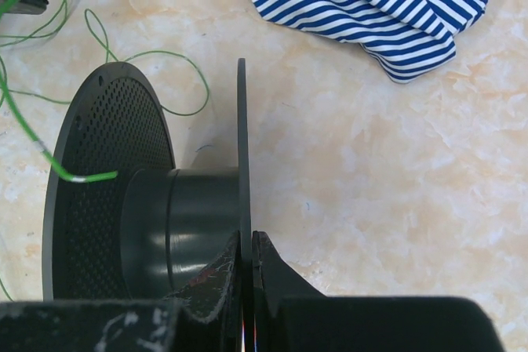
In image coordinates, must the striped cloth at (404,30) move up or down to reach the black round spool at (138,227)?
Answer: Down
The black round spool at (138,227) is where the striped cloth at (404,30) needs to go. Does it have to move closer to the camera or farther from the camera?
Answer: Closer
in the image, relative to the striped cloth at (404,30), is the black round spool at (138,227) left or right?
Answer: Left
